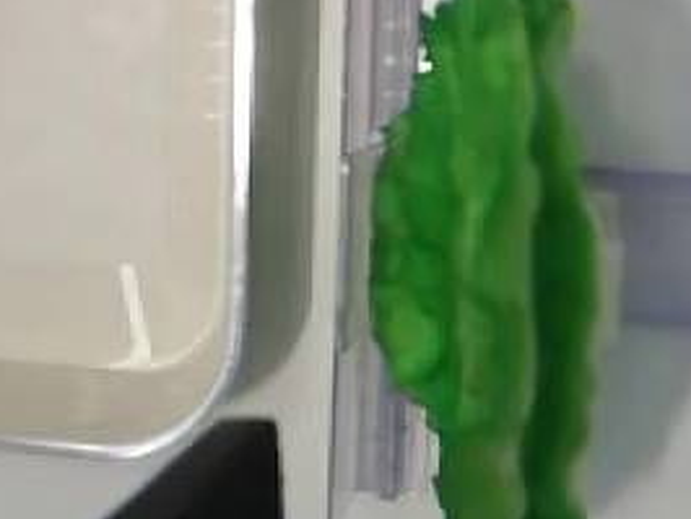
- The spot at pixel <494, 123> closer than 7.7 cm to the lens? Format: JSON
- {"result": false}
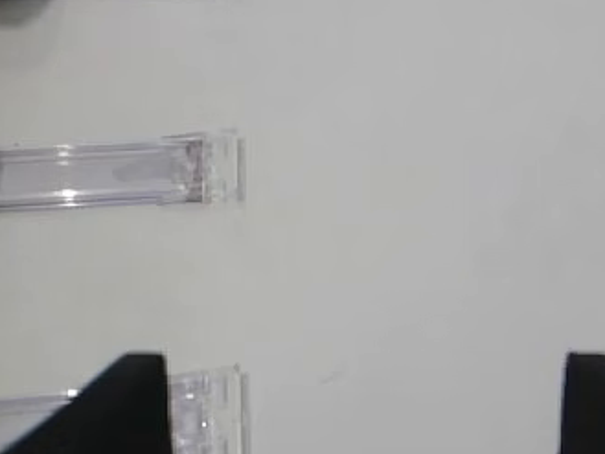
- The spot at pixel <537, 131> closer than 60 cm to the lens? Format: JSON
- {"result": true}
